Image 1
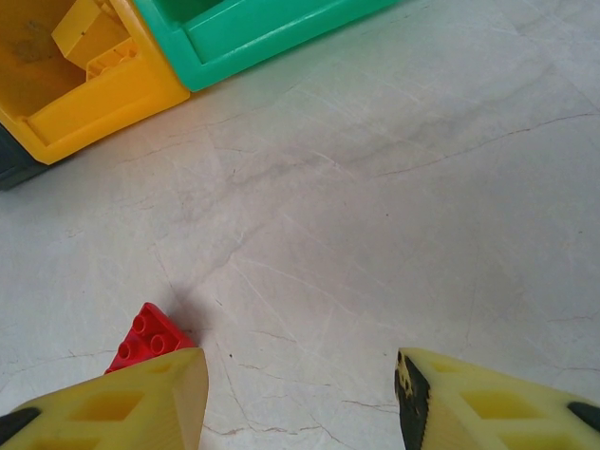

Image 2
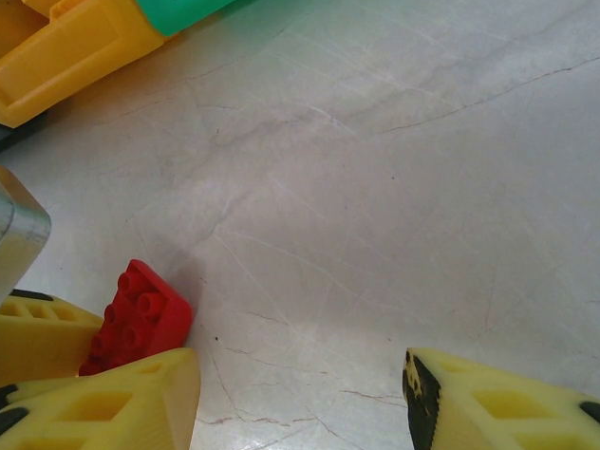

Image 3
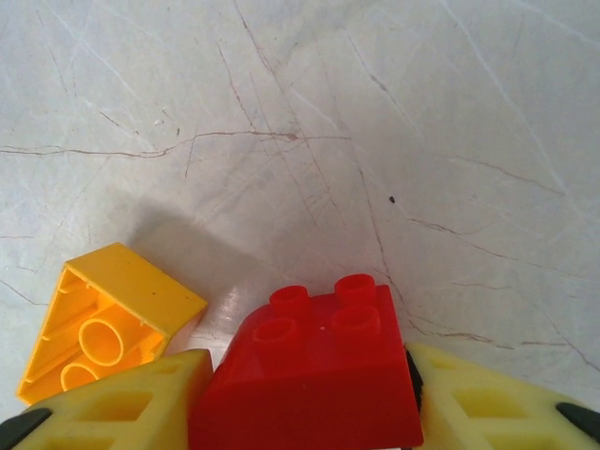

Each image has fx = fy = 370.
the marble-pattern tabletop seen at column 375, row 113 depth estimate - 8.7 cm.
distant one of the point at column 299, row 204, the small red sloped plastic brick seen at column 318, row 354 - The point at column 299, row 204.
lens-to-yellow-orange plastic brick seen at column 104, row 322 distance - 9.0 cm.
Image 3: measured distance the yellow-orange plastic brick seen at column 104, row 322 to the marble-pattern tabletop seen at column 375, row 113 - 8.2 cm.
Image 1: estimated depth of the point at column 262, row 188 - 19.3 cm.
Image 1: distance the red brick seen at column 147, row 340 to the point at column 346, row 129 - 14.2 cm.
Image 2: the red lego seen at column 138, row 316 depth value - 15.6 cm.
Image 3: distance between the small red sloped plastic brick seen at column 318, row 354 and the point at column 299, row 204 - 3.9 cm.
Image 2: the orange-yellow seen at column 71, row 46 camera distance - 17.2 cm.
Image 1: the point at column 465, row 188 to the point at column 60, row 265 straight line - 25.9 cm.
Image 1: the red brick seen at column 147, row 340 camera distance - 18.3 cm.
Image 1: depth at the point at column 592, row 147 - 13.5 cm.
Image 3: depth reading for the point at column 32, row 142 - 11.0 cm.
